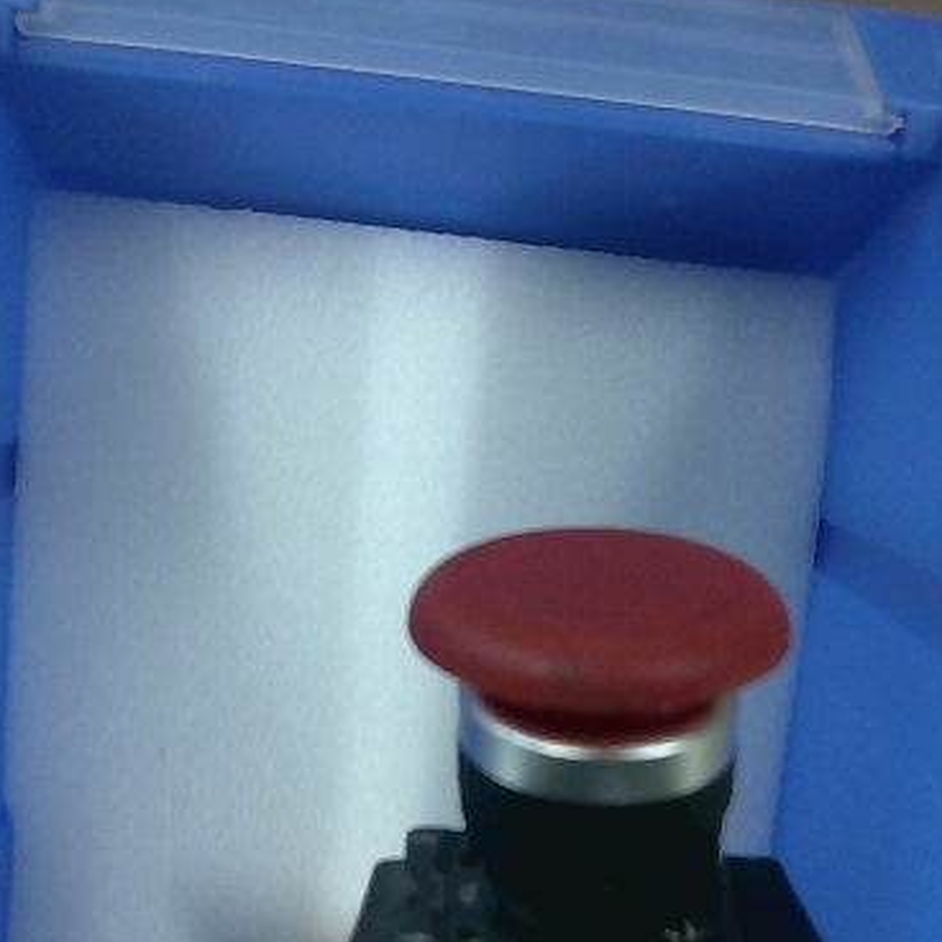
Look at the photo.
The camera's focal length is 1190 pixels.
The physical width of the red-capped button comes out to 43 mm.
Comparing how far the white foam and the red-capped button are from the camera, the farther is the white foam.
